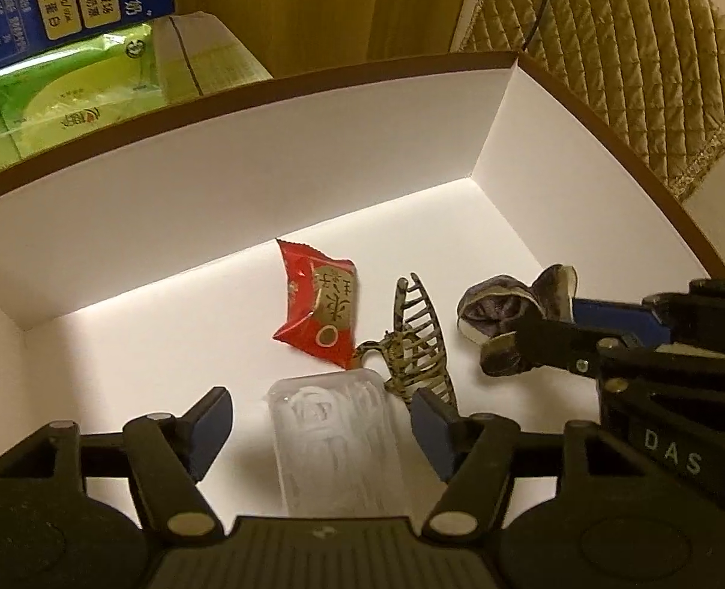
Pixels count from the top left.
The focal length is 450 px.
Question: So how far away from us is the surface at [30, 27] in this picture?
Answer: 19.8 centimetres

Question: How much is the distance from the surface at [653, 152] to the surface at [30, 27]?
Answer: 64.6 centimetres

Question: Check: the surface at [361, 2] nearer than 20 centimetres to camera? True or false?
Answer: False

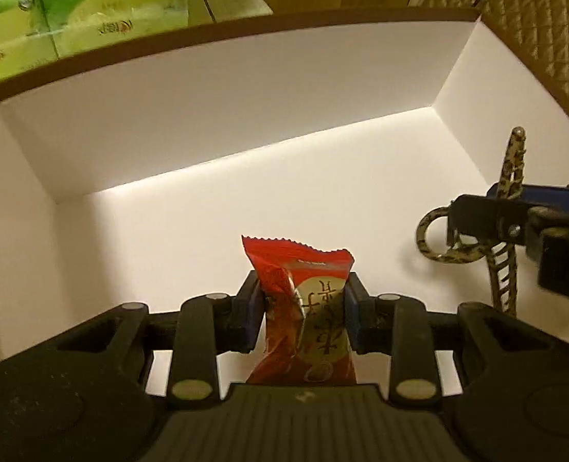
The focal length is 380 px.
Question: So how far away from us is the surface at [366, 110] in this picture?
Answer: 30.0 centimetres

Question: How much is the distance from the surface at [405, 314] to the surface at [349, 63]?
Answer: 19.9 centimetres

Question: Check: the surface at [336, 337] nearer than 5.5 centimetres to camera? True or false?
Answer: False

